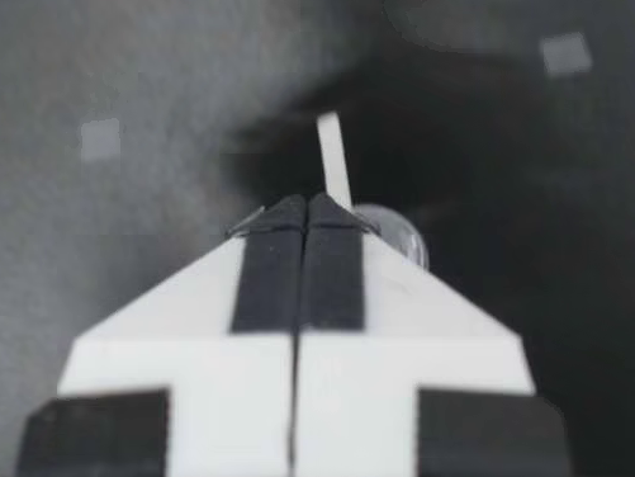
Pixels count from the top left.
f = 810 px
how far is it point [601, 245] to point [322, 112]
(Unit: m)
My estimate is 0.134 meters.
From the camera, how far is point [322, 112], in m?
The depth is 0.369 meters.
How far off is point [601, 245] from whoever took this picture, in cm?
32.1 centimeters from the camera.
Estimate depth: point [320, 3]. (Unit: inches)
That's 15.8 inches.
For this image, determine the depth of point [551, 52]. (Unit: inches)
That's 14.5 inches.
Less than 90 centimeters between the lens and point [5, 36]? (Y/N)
Y.
